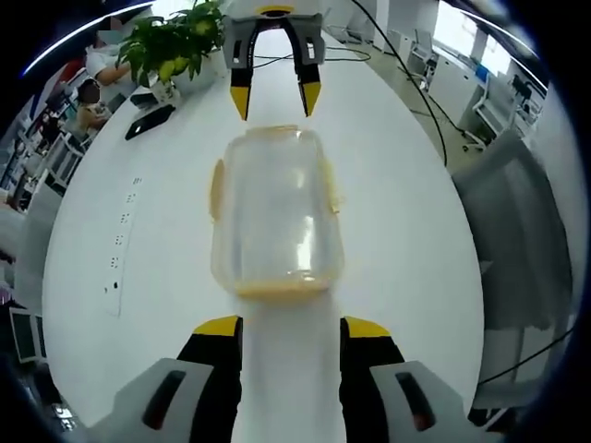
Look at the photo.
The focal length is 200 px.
<question>What's the depth to the surface at (176, 372)? (in inches) Leave out the unit.</question>
<answer>1.8</answer>
<question>Find the distance between the surface at (143, 305) and the surface at (359, 328). (in inches) Leave out the unit.</question>
<answer>10.9</answer>
<question>Could you estimate how far the surface at (226, 241) is from the camera? (in inches) Leave out the unit.</question>
<answer>9.2</answer>
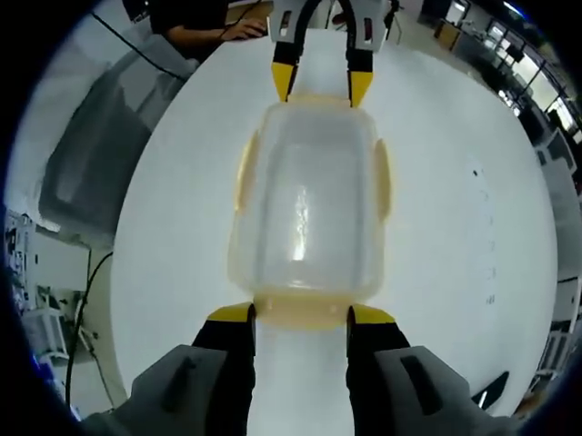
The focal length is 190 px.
<question>What's the depth to the surface at (289, 62)? (in inches) Leave out the unit.</question>
<answer>5.2</answer>
<question>Find the distance between the surface at (289, 62) and the surface at (425, 289). (in inches) Leave out the unit.</question>
<answer>10.9</answer>
<question>Could you estimate how far the surface at (145, 227) is from the camera? (in inches) Leave out the unit.</question>
<answer>8.1</answer>
